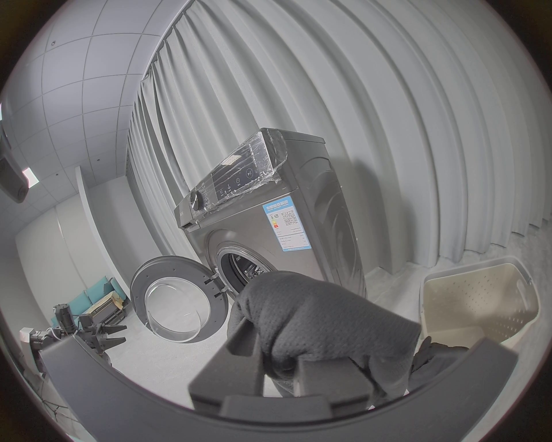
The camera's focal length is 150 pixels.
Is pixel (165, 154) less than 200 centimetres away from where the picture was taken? yes
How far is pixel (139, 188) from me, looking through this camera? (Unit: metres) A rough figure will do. ~2.04 metres
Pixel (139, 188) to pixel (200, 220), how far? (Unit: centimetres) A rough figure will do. ~274 centimetres
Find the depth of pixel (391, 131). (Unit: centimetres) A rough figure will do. ~53 centimetres
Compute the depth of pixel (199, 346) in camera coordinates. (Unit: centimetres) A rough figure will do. ~79 centimetres
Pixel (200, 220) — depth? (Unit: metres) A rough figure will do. ~0.46 metres
